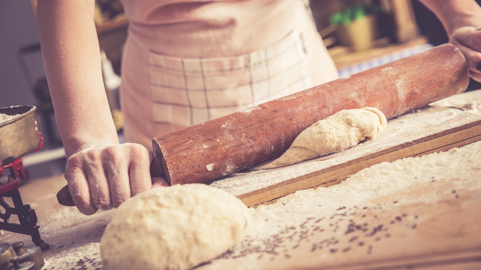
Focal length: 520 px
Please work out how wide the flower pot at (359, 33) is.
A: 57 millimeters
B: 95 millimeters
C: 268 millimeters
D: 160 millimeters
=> B: 95 millimeters
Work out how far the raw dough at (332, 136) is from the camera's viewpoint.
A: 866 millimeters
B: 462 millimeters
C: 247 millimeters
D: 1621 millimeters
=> B: 462 millimeters
